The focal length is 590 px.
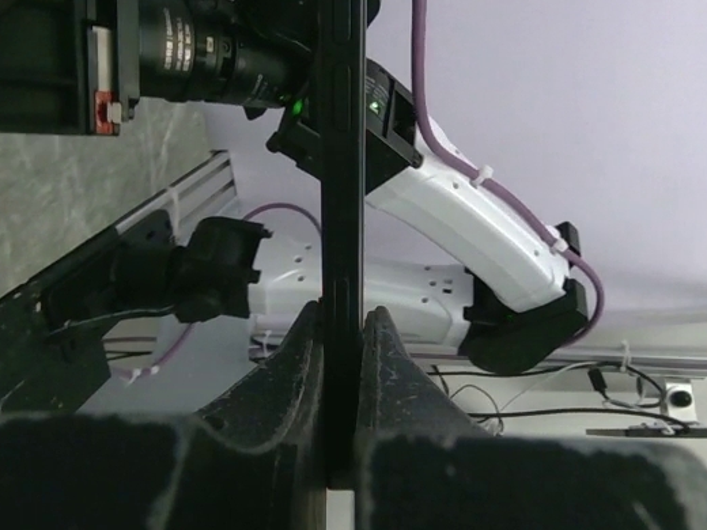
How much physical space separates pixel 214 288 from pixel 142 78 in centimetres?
24.3

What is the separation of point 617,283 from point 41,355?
72.8 cm

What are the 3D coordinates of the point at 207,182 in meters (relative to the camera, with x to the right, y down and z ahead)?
(-0.186, -0.106, 0.757)

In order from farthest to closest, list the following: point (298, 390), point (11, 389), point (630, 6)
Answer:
point (630, 6) > point (11, 389) > point (298, 390)

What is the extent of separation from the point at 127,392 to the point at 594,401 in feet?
1.991

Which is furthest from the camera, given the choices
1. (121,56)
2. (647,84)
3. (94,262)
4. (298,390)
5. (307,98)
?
(647,84)

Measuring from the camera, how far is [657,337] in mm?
870

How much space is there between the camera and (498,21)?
0.675m

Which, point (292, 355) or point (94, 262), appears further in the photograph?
point (94, 262)

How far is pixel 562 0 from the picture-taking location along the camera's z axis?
0.655 m

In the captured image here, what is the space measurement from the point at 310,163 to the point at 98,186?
0.935 ft

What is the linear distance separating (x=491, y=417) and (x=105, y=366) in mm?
560

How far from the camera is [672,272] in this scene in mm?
819

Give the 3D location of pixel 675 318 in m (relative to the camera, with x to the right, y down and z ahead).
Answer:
(0.482, 0.080, 0.856)

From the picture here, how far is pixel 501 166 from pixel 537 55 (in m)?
0.147

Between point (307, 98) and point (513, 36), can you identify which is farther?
point (513, 36)

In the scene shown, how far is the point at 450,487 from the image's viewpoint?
0.032m

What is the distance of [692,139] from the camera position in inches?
28.46

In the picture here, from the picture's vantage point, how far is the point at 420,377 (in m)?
0.096

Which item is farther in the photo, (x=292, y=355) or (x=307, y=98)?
(x=307, y=98)

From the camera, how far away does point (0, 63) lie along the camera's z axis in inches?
10.23

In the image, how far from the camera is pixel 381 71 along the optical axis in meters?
0.368

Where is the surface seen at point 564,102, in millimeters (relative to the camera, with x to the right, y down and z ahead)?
(266, -204, 719)
